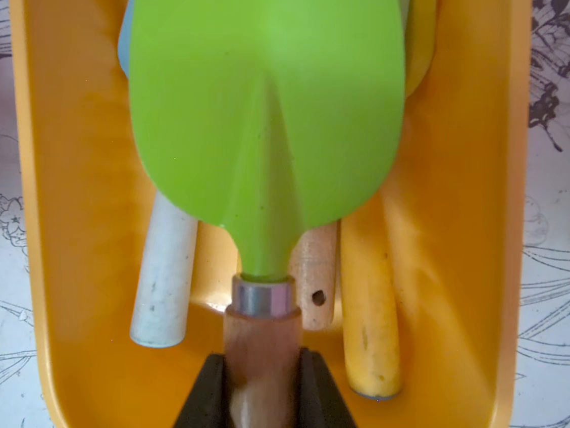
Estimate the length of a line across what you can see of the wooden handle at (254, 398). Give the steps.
True size: about 1.6 cm
Opposite edges: (225, 398), (296, 398)
Size in the image = 296 - 225 = 71 px
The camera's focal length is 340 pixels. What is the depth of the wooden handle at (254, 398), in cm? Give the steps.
Distance from the camera = focal length * true size / size in the image = 340 * 1.6 / 71 = 7.7 cm
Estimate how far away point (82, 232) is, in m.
0.14
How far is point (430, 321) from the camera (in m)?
0.15
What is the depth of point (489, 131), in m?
0.11
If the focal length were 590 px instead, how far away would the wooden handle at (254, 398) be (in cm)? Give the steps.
Distance from the camera = focal length * true size / size in the image = 590 * 1.6 / 71 = 13.3 cm
